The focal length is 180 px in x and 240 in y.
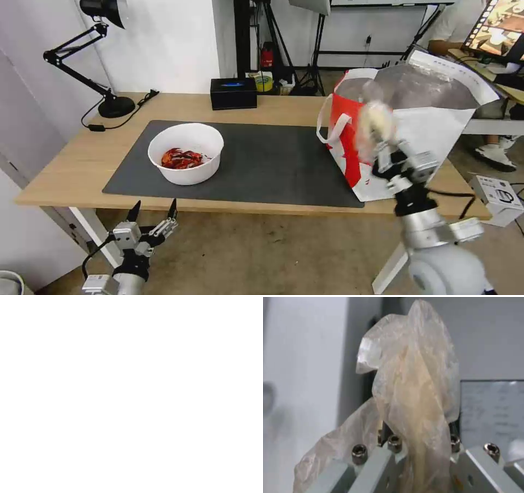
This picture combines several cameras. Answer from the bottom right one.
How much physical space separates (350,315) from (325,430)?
471mm

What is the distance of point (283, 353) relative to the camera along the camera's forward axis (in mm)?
998

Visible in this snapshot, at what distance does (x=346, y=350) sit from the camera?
3.080 ft

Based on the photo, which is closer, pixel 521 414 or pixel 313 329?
pixel 313 329

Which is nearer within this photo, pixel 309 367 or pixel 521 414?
pixel 309 367

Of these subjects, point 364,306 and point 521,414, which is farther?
point 521,414

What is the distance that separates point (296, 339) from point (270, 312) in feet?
0.776

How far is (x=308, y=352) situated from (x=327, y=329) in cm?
14.4

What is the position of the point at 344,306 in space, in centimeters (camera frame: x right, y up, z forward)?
(-25.7, 35.1, 94.4)

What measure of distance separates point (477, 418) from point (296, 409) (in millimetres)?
2424

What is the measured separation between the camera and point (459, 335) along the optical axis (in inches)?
103.65

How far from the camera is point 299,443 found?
91.3 cm

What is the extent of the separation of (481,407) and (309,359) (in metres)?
2.418

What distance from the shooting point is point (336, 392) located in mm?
897

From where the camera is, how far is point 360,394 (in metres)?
1.100

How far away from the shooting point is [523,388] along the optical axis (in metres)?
2.472

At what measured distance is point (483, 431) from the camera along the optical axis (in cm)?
256.9

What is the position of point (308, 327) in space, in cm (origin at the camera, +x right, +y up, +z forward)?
(-46.4, 27.7, 98.0)

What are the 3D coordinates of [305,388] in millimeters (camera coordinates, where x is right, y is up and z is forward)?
(-460, 24, 940)

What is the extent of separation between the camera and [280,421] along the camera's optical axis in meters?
0.954

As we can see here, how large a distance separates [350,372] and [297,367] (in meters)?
0.279
